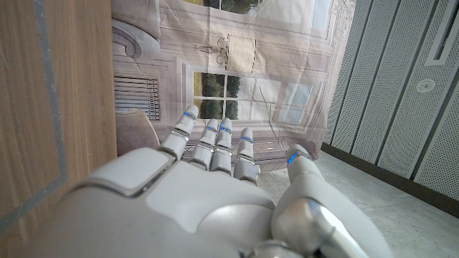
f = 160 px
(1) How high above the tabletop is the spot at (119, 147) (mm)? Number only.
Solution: 0
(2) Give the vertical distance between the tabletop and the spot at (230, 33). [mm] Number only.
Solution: 356
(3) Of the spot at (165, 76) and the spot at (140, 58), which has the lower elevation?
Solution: spot at (140, 58)
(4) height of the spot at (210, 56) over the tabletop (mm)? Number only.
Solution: 296
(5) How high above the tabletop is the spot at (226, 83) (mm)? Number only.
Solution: 371
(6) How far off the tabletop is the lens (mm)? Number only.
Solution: 216
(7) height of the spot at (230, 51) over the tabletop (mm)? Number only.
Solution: 365
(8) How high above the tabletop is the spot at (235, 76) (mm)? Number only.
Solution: 402
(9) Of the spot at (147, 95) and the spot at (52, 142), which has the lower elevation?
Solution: spot at (52, 142)
